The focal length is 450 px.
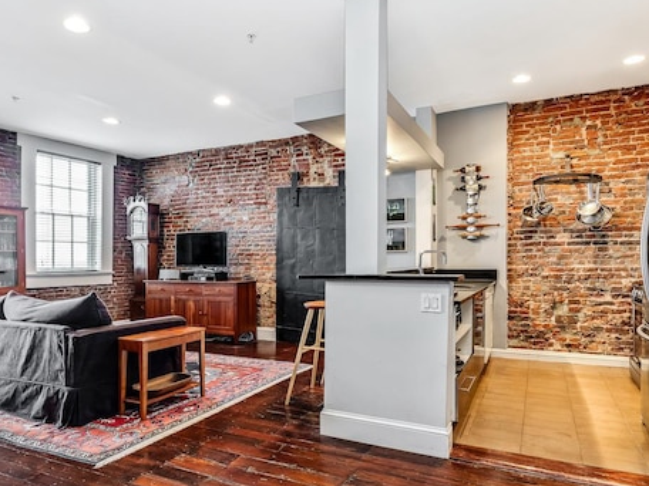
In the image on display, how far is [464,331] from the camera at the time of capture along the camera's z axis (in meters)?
3.35

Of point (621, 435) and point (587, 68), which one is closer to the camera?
point (621, 435)

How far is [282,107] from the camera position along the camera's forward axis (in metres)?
5.15

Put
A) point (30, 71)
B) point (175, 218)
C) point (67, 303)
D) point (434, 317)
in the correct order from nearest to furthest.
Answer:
point (434, 317) → point (67, 303) → point (30, 71) → point (175, 218)

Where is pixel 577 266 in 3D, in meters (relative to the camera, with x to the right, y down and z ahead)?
(2.71, 0.26, 4.78)

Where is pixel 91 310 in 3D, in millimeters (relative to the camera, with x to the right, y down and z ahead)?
(-1635, 478, 3122)

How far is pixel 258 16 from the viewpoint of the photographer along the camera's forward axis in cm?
321

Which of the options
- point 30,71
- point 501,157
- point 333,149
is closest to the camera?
point 30,71

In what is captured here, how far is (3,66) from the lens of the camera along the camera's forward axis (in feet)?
13.1

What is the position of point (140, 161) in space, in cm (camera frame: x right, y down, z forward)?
(-315, -139, 769)

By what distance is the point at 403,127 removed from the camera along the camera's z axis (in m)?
3.59

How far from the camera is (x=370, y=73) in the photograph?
2.91m

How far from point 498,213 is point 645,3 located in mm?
2380

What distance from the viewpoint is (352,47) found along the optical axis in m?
2.96

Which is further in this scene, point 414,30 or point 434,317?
point 414,30

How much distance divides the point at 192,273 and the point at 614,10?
5.98m

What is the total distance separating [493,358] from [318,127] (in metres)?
3.20

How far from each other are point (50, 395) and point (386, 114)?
2.95 metres

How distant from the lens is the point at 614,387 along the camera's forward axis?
3.89m

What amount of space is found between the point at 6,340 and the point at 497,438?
3.48 meters

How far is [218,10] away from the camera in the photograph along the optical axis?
124 inches

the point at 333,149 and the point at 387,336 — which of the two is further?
the point at 333,149

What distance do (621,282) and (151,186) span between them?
681 centimetres
